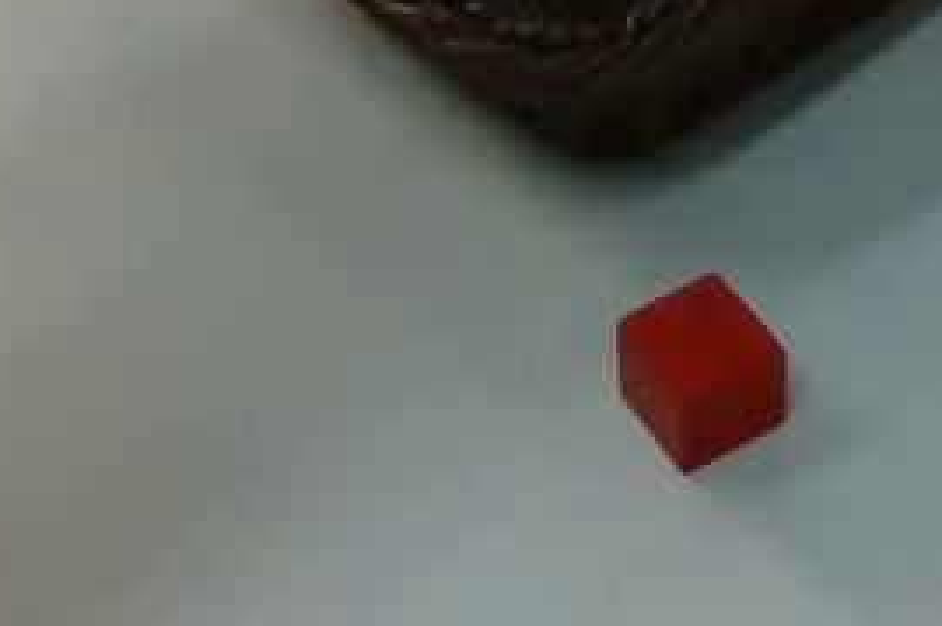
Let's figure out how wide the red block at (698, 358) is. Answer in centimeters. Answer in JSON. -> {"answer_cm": 3.9}
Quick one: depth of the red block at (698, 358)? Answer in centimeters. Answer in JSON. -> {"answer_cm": 48.7}
